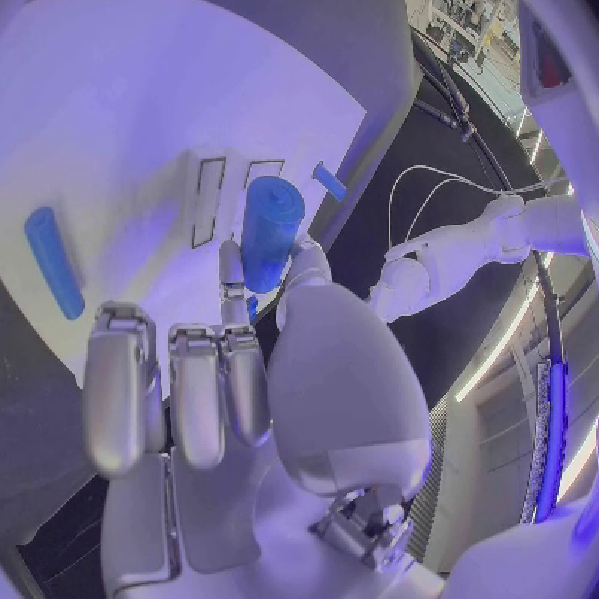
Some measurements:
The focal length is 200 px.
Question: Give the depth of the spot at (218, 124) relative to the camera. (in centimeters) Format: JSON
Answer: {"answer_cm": 9.6}

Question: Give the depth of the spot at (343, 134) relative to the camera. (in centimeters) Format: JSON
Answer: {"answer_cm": 24.2}

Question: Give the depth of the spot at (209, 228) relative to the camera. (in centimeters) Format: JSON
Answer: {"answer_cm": 13.2}

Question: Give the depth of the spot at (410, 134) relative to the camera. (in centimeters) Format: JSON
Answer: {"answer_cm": 54.6}

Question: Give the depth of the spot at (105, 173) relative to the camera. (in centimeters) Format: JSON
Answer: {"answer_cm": 5.7}

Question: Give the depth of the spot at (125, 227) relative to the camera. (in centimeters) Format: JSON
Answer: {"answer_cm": 8.3}

